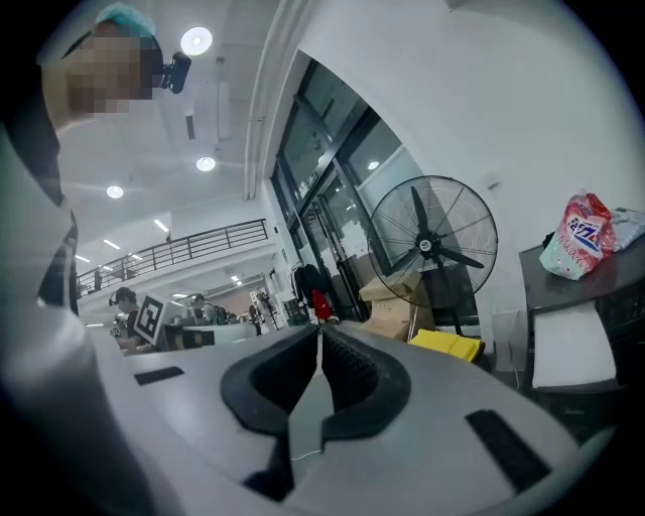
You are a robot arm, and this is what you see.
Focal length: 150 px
The point at (342, 117) is at a depth of 5.5 ft.
From the camera's viewpoint, the closer of the point at (287, 203) and the point at (306, 211) is the point at (306, 211).
The range from the camera to the point at (384, 163) is 5.0 ft.
The point at (368, 127) and the point at (347, 290) differ in depth, and the closer of them is the point at (368, 127).
The distance between the lens and the point at (457, 189) is 2.0 ft.
